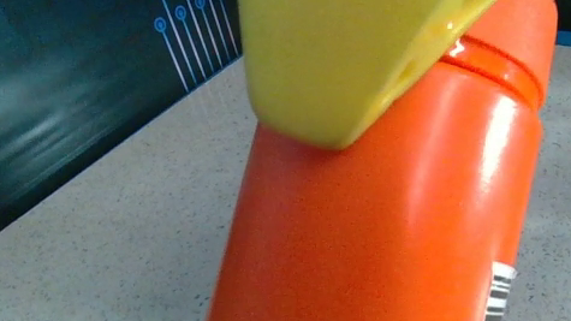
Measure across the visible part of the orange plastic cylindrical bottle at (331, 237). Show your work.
Real size ≈ 4.4 cm
Endpoints: (235, 215), (510, 280)
Size in the image = √((510 − 235)² + (280 − 215)²) = 283 px
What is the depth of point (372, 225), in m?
0.063
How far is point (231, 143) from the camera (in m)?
0.529
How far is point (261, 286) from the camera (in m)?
0.067
